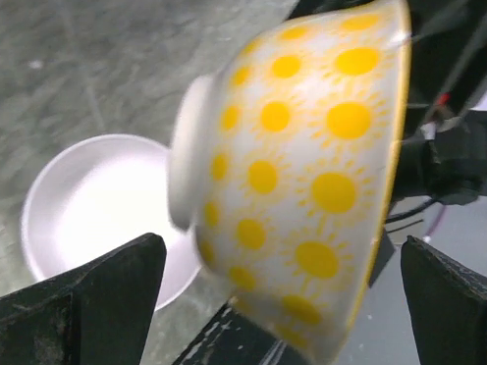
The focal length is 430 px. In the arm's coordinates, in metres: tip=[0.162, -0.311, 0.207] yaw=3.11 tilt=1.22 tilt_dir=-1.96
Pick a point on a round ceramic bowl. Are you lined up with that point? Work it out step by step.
Round ceramic bowl: at (289, 127)
Spot straight below the gripper: (96, 255)
Gap right in the image ≈ -0.037 m (as if seen from straight overhead; perspective puts the point's pixel right of the landing spot)
Gap up in the image ≈ 0.022 m
Image right, in the arm's axes = (cos(yaw), sin(yaw)) = (cos(3.11), sin(3.11)) = (-1.000, 0.032)
Image up, in the arm's axes = (-sin(yaw), cos(yaw)) = (-0.032, -1.000)
Move = gap right × image right + gap up × image up = -0.037 × (-1.000, 0.032) + 0.022 × (-0.032, -1.000) = (0.036, -0.023) m
New position = tip + move = (0.162, -0.311) + (0.036, -0.023) = (0.198, -0.334) m
Distance to move = √(0.036² + (-0.023)²) = 0.043 m
Lined up (within 0.02 m)? 0.043 ≥ 0.02, so no
